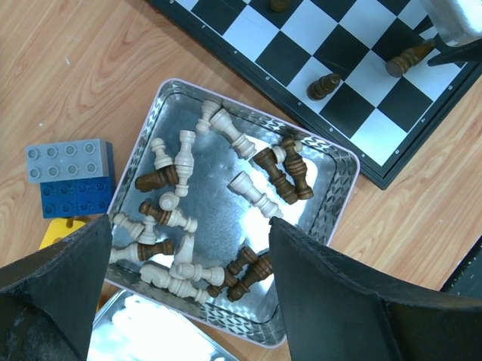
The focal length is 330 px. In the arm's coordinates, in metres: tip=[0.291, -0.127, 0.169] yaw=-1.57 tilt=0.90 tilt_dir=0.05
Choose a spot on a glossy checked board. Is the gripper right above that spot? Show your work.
Glossy checked board: pixel (315, 39)
Where the gripper would land: (201, 206)
Offset right in the picture ~ 0.098 m
Offset up in the picture ~ 0.145 m
Picture right, in the arm's axes = (cos(yaw), sin(yaw)) = (cos(-1.57), sin(-1.57)) = (0.001, -1.000)
Picture up, in the arm's axes = (-sin(yaw), cos(yaw)) = (1.000, 0.001)
Move = offset right * picture right + offset up * picture up = 0.098 * (0.001, -1.000) + 0.145 * (1.000, 0.001) = (0.145, -0.098) m
Target = tip + move = (0.291, -0.127) + (0.145, -0.098) = (0.436, -0.225) m
Length of the move = sqrt(0.145**2 + (-0.098)**2) = 0.175 m
Lined up (within 0.02 m)? 0.175 >= 0.02, so no
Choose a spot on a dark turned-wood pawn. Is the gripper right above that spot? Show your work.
Dark turned-wood pawn: pixel (264, 157)
Where the gripper would land: (201, 206)
Offset right in the picture ~ 0.055 m
Offset up in the picture ~ 0.044 m
Picture right, in the arm's axes = (cos(yaw), sin(yaw)) = (cos(-1.57), sin(-1.57)) = (0.001, -1.000)
Picture up, in the arm's axes = (-sin(yaw), cos(yaw)) = (1.000, 0.001)
Move = offset right * picture right + offset up * picture up = 0.055 * (0.001, -1.000) + 0.044 * (1.000, 0.001) = (0.044, -0.055) m
Target = tip + move = (0.291, -0.127) + (0.044, -0.055) = (0.335, -0.182) m
Length of the move = sqrt(0.044**2 + (-0.055)**2) = 0.070 m
Lined up (within 0.02 m)? 0.070 >= 0.02, so no
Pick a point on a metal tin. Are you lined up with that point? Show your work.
Metal tin: pixel (233, 223)
Where the gripper would land: (201, 206)
Offset right in the picture ~ 0.029 m
Offset up in the picture ~ -0.016 m
Picture right, in the arm's axes = (cos(yaw), sin(yaw)) = (cos(-1.57), sin(-1.57)) = (0.001, -1.000)
Picture up, in the arm's axes = (-sin(yaw), cos(yaw)) = (1.000, 0.001)
Move = offset right * picture right + offset up * picture up = 0.029 * (0.001, -1.000) + (-0.016) * (1.000, 0.001) = (-0.016, -0.029) m
Target = tip + move = (0.291, -0.127) + (-0.016, -0.029) = (0.275, -0.156) m
Length of the move = sqrt((-0.016)**2 + (-0.029)**2) = 0.033 m
Lined up (within 0.02 m)? 0.033 >= 0.02, so no
